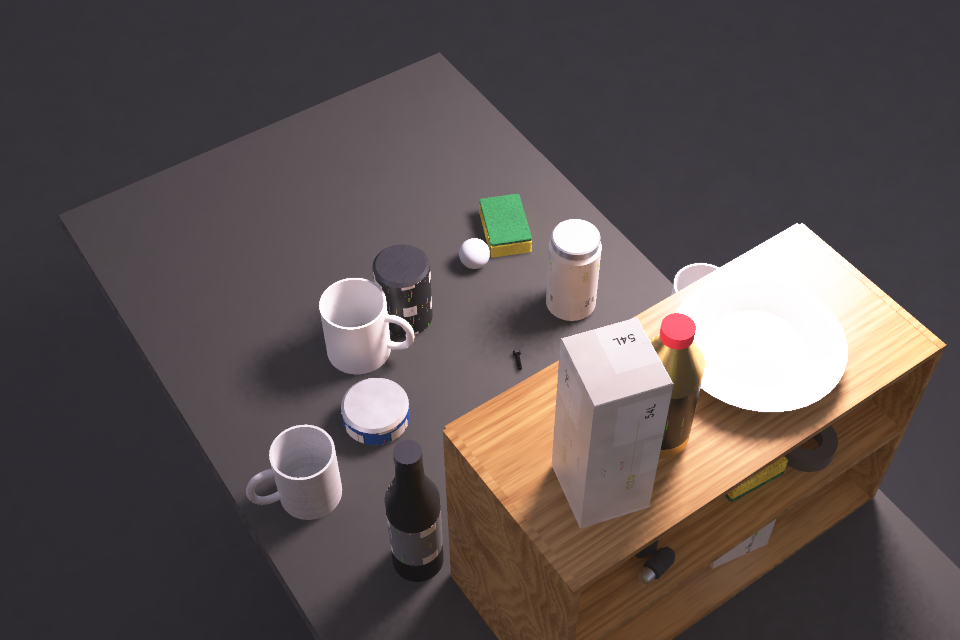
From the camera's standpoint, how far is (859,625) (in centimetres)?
138.0

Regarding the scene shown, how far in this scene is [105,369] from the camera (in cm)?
250.2

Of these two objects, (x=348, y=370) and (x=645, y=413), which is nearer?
(x=645, y=413)

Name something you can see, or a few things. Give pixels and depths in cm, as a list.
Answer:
- plug [657, 565]: 123.4 cm

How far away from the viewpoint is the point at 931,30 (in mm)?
3166

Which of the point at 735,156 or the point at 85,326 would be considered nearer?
the point at 85,326

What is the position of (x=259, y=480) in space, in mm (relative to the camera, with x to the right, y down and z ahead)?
(-255, 186, 1416)

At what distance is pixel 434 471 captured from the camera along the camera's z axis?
59.48 inches

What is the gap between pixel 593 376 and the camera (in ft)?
3.23

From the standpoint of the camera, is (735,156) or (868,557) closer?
(868,557)

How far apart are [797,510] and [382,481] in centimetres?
50.1

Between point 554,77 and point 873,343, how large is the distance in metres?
1.93

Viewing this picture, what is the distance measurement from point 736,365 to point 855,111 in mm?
1945

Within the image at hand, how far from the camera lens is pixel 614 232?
175.9 centimetres

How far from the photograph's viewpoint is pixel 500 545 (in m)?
1.20

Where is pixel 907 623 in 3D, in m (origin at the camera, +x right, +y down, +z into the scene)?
(0.482, 0.342, 1.381)

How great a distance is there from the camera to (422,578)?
1.41 m

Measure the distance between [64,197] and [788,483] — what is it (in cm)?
202.4
